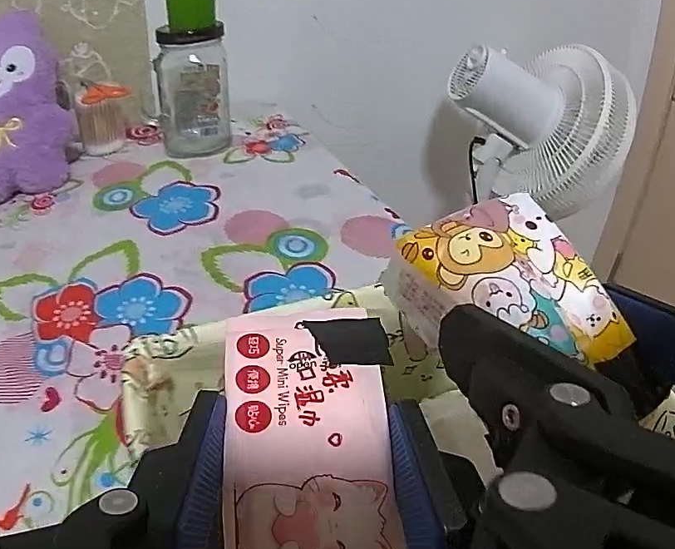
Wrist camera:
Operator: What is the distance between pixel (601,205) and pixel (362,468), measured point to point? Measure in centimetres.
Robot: 125.1 cm
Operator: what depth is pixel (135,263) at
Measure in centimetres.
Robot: 37.7 cm
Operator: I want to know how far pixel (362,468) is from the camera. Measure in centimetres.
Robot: 11.1 cm
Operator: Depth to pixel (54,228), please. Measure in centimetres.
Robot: 41.3 cm
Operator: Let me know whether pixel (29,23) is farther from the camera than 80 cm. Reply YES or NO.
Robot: NO
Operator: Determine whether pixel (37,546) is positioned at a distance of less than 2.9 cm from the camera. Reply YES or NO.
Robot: NO
